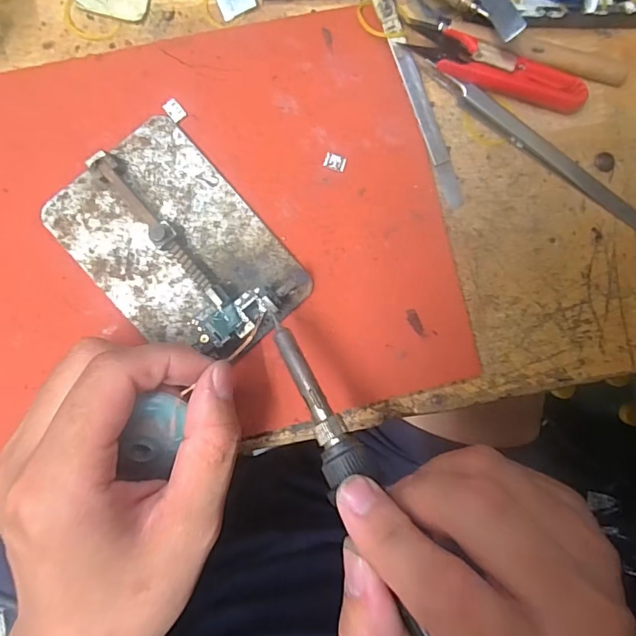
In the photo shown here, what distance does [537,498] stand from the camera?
0.17 m

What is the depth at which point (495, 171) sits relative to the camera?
24.0 cm

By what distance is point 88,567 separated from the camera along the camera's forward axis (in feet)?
0.55

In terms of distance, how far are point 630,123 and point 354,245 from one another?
6.69 inches

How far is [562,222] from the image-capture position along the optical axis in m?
0.24

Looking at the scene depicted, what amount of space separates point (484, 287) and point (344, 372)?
88 millimetres

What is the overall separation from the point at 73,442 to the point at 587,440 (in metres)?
0.75

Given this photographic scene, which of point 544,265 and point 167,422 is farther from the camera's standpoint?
point 544,265

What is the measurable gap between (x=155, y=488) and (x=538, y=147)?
24.8cm

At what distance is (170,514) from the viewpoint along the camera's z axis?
7.27 inches

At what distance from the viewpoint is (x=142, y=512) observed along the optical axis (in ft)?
0.60

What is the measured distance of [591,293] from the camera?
246 millimetres

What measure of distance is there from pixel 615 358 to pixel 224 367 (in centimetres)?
20.9

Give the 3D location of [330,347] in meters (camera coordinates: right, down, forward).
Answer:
(0.007, 0.014, 0.239)

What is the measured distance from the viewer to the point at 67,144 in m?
0.23

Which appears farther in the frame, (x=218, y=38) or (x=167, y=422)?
(x=218, y=38)

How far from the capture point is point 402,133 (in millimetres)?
230

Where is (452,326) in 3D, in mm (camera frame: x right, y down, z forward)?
(71, 4, 241)

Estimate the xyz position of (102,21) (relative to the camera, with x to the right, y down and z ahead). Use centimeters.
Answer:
(-10.9, -15.1, 22.5)

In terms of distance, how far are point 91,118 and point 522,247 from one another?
23.3 centimetres

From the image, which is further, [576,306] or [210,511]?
[576,306]
